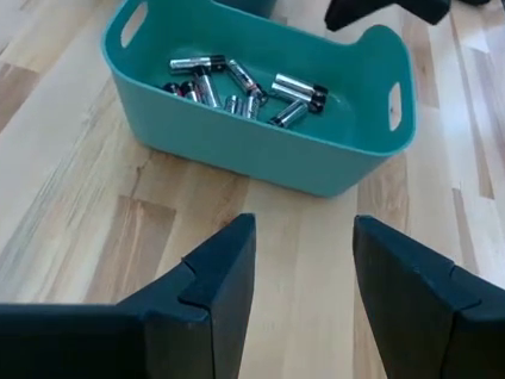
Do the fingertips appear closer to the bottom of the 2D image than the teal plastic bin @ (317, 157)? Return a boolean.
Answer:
True
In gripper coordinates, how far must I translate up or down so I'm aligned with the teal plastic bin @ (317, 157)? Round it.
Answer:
0.02 m down
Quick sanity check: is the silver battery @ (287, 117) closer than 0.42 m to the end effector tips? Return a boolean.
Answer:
True
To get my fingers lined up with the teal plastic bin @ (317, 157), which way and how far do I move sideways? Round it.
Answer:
0.02 m to the right
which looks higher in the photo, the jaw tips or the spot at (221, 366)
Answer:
The jaw tips
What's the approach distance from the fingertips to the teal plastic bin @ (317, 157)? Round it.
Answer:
0.13 m
